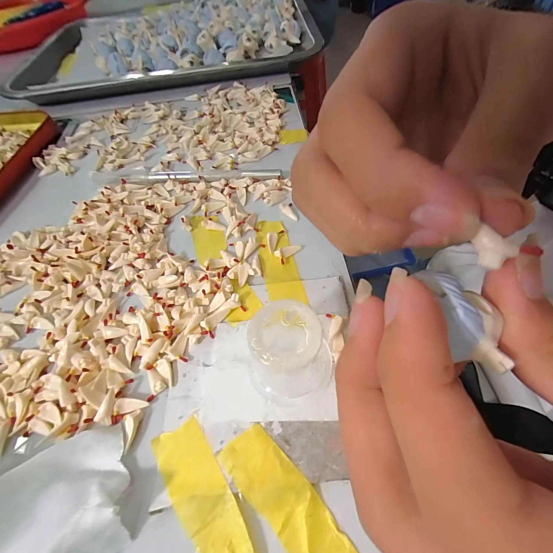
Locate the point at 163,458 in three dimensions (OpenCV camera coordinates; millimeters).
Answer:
(-46, 74, 122)

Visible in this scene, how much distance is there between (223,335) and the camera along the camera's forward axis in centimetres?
14.6

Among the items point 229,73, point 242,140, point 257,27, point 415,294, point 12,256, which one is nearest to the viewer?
point 415,294

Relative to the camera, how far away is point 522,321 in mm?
67

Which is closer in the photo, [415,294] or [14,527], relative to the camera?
[415,294]

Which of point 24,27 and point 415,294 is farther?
point 24,27

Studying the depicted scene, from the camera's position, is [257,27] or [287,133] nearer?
[287,133]

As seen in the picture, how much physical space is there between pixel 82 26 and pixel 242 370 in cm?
58.4

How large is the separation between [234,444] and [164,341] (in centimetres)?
6.0

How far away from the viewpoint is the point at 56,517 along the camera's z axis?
4.21 inches

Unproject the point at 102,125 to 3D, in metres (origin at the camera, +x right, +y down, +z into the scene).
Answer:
(-0.169, -0.148, 0.285)

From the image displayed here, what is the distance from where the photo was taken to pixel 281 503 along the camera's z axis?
0.109 m

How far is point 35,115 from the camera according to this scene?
0.961 ft

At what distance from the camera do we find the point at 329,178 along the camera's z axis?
80 millimetres

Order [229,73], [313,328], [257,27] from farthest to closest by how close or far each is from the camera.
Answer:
[257,27] → [229,73] → [313,328]

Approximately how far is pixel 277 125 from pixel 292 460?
25.0cm

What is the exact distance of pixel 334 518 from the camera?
10.6 centimetres

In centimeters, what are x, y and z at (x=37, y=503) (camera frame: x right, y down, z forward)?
(-8.9, 8.5, 11.5)

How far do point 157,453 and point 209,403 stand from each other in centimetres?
2.7

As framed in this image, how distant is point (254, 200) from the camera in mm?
205

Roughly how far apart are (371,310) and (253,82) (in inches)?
13.24

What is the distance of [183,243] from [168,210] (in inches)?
1.21

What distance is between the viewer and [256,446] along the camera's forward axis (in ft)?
0.390
